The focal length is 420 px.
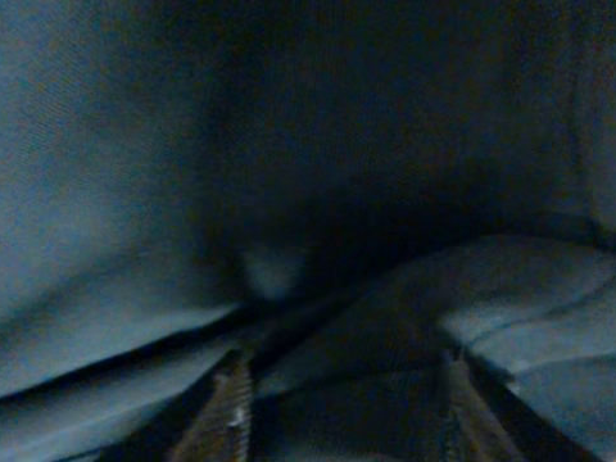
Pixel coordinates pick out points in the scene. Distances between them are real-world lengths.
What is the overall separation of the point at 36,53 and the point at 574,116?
0.127 metres

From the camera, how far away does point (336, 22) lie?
0.093 metres

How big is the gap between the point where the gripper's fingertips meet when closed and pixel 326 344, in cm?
1.4

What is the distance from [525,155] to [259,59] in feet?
0.232

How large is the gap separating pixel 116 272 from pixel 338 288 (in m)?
0.059

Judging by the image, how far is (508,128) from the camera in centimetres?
10.1

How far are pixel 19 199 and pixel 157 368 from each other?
55 mm

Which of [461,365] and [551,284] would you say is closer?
[461,365]

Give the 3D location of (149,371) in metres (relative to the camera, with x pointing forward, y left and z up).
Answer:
(0.117, 0.043, -0.038)

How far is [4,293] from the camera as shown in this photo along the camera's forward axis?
0.117m

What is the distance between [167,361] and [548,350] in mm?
107

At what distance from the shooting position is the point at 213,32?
0.310ft

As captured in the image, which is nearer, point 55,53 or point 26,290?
point 55,53

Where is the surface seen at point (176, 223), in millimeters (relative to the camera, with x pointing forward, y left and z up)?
(110, 33, 2)

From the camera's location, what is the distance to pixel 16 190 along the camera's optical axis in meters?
0.108

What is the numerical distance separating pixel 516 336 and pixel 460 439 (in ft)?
0.150

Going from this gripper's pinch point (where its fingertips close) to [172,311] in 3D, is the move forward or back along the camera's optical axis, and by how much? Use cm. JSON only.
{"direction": "forward", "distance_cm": 2.1}

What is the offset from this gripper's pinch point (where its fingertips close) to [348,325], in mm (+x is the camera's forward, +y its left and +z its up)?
(13, -3, 10)

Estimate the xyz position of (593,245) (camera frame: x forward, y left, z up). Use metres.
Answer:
(0.110, -0.080, -0.004)

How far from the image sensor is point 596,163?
0.339ft

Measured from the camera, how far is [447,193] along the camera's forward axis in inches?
4.23

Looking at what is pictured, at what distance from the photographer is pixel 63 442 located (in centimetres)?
12.6

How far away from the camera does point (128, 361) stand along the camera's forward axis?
0.120m

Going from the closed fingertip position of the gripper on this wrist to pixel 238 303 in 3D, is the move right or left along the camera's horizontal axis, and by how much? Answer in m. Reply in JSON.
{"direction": "left", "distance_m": 0.026}

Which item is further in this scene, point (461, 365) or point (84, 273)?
point (84, 273)
